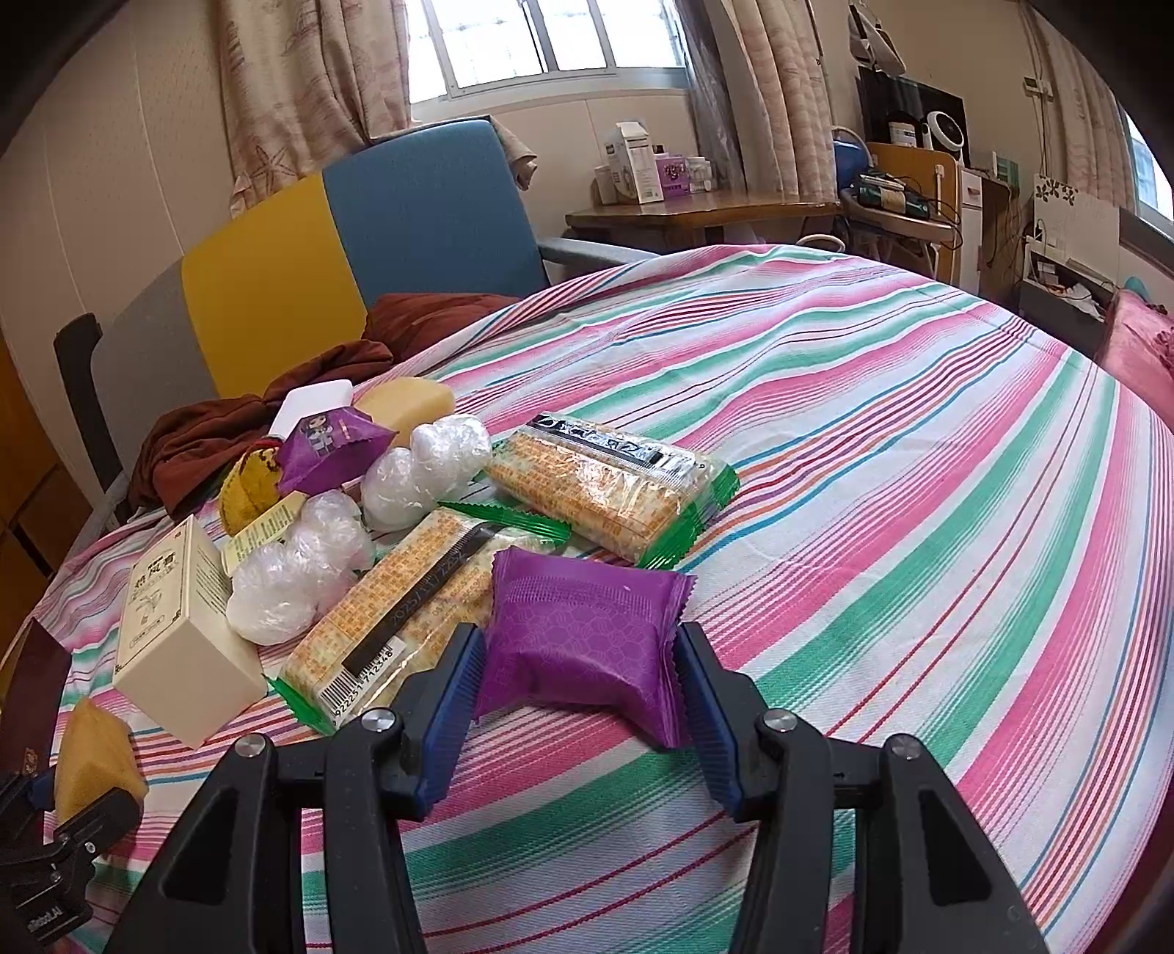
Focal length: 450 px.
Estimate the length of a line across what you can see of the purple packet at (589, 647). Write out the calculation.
Physical size ≈ 3.9 cm
Edges: (581, 704), (603, 563)
Size in the image = √((603 - 581)² + (704 - 563)²) = 143 px
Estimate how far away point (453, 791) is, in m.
0.104
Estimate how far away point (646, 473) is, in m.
0.162
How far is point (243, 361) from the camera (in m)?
0.713
